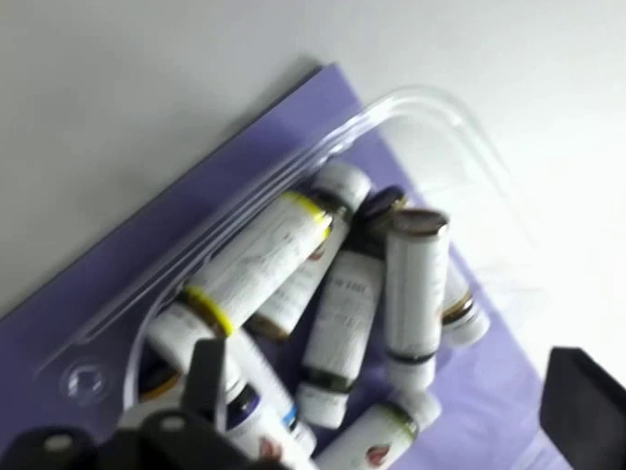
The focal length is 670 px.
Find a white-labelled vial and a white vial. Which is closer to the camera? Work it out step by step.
White-labelled vial: at (377, 438), depth: about 28.3 cm
White vial: at (267, 250), depth: about 23.5 cm
Comparison: 23.5 < 28.3
Closer to the camera: white vial
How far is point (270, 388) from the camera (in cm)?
25.4
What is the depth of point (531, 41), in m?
0.33
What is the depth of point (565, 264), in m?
0.35
